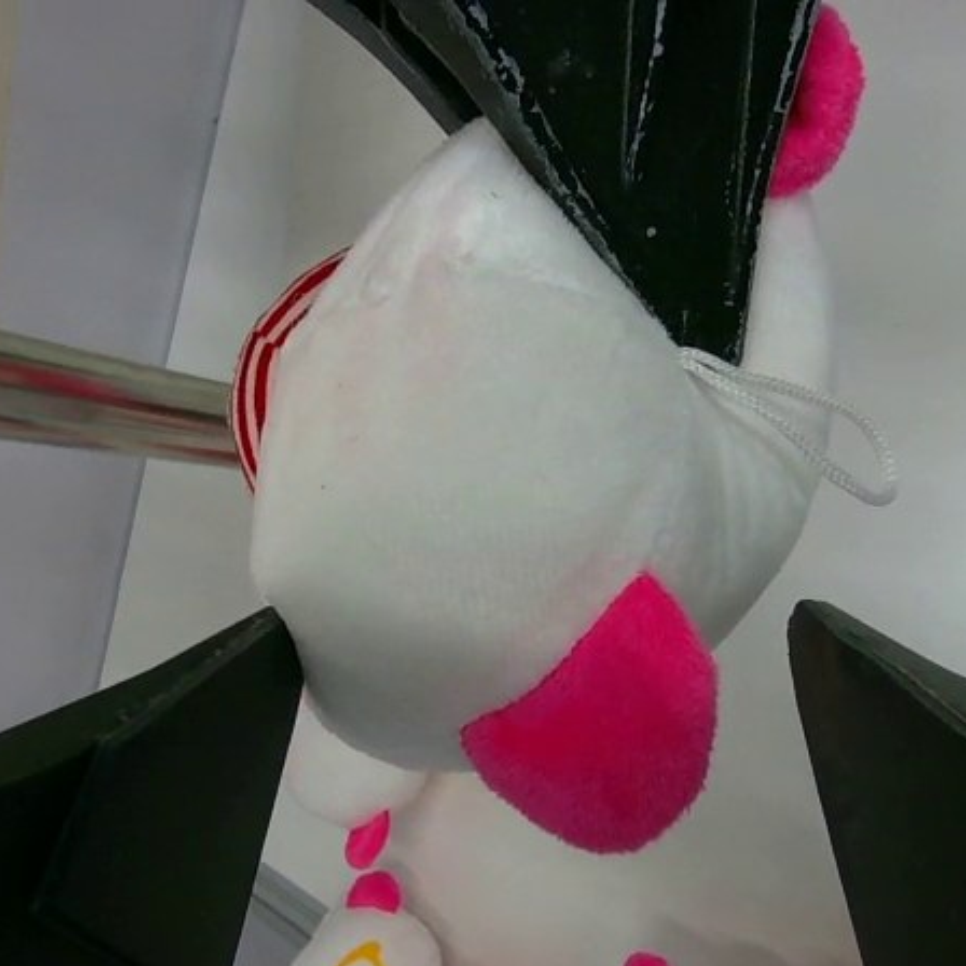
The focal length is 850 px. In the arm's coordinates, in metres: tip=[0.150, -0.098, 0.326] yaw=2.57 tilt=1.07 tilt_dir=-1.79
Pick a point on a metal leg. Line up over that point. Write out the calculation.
Metal leg: at (50, 393)
Going straight down, the gripper lands at: (544, 627)
Error right in the image: about -0.179 m
Error up in the image: about 0.067 m
Image right, in the arm's axes = (cos(yaw), sin(yaw)) = (cos(2.57), sin(2.57)) = (-0.841, 0.541)
Image up, in the arm's axes = (-sin(yaw), cos(yaw)) = (-0.541, -0.841)
Move = error right * image right + error up * image up = -0.179 * (-0.841, 0.541) + 0.067 * (-0.541, -0.841) = (0.114, -0.153) m
Goal = tip + move = (0.150, -0.098) + (0.114, -0.153) = (0.264, -0.251) m
Length of the move = sqrt(0.114^2 + (-0.153)^2) = 0.191 m
Already lined up (within 0.02 m)? 0.191 >= 0.02, so no
